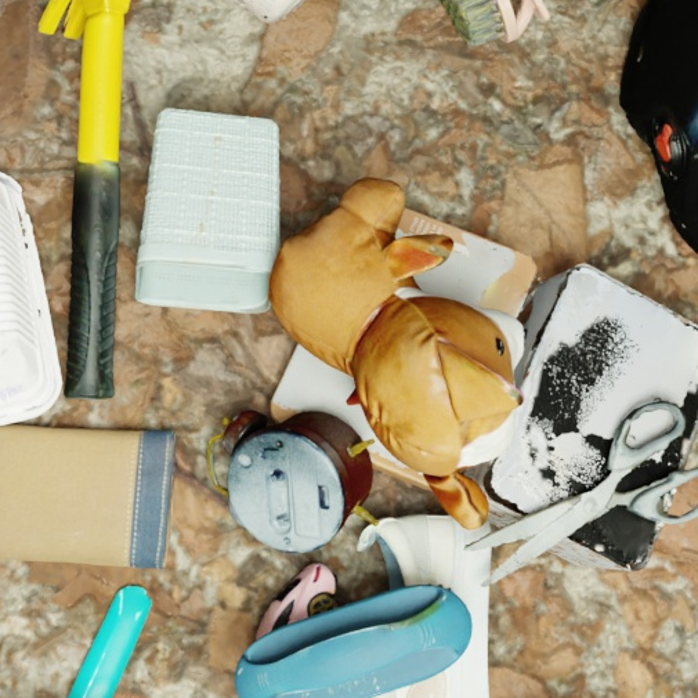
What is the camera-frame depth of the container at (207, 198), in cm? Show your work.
Edges: (207, 112), (207, 310)
Physical size across the view ≈ 13.0 cm
Size in pixels = 310 − 112 = 198 px
Focal length ≈ 1270 px
Depth = focal length × physical size / size in pixels = 1270 × 13.0 / 198 = 83.4 cm
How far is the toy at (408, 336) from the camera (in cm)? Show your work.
Edges: (280, 249), (489, 507)
Physical size across the view ≈ 19.7 cm
Size in pixels = √((489 − 280)² + (507 − 249)²) = 332 px
Depth = focal length × physical size / size in pixels = 1270 × 19.7 / 332 = 75.4 cm
